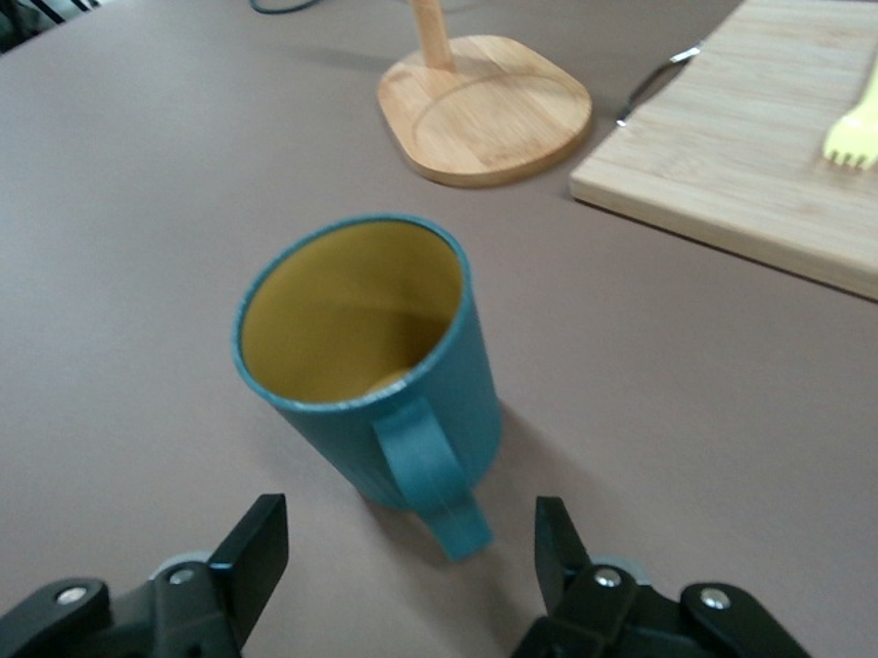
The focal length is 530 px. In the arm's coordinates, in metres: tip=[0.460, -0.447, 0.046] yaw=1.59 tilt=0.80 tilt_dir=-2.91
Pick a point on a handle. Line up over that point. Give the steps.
Handle: at (431, 474)
Spot straight below the gripper: (449, 583)
Error right in the picture ≈ 0.012 m (measured parallel to the ground, though from here the point appears left of the landing spot)
Error up in the picture ≈ 0.008 m
Picture right, in the arm's axes = (cos(yaw), sin(yaw)) = (cos(1.59), sin(1.59)) = (-0.019, 1.000)
Picture up, in the arm's axes = (-sin(yaw), cos(yaw)) = (-1.000, -0.019)
Move = error right * picture right + error up * picture up = 0.012 * (-0.019, 1.000) + 0.008 * (-1.000, -0.019) = (-0.008, 0.012) m
Goal = tip + move = (0.460, -0.447) + (-0.008, 0.012) = (0.452, -0.435) m
Distance to move = sqrt((-0.008)^2 + 0.012^2) = 0.014 m
Lined up before the move (within 0.02 m)? 0.014 < 0.02, so yes
